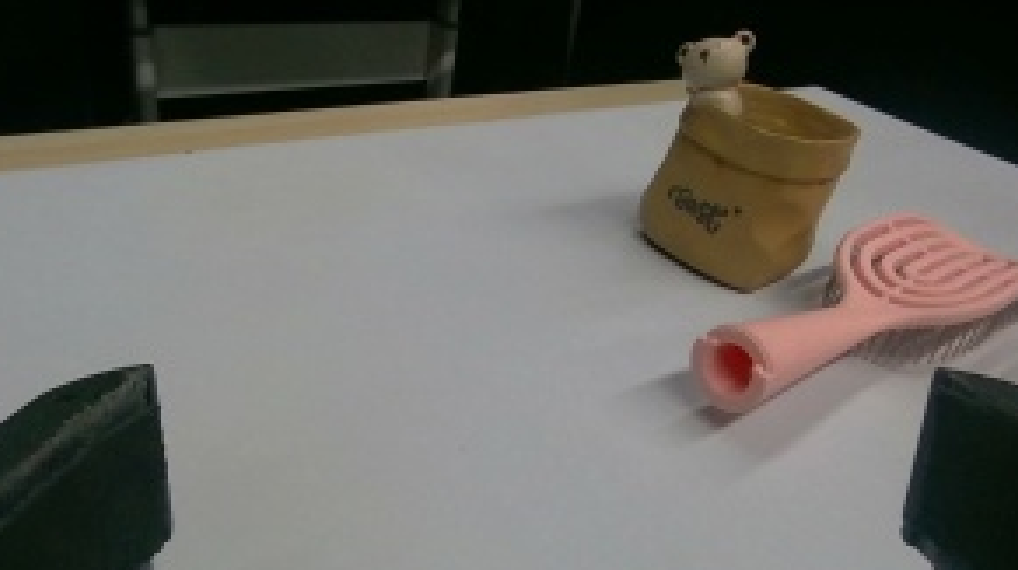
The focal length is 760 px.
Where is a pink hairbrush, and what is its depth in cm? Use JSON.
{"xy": [872, 305], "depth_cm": 31.6}
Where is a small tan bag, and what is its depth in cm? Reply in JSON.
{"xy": [750, 183], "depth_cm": 33.5}
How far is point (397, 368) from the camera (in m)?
0.28
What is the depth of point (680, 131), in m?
0.36
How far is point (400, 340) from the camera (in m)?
0.29
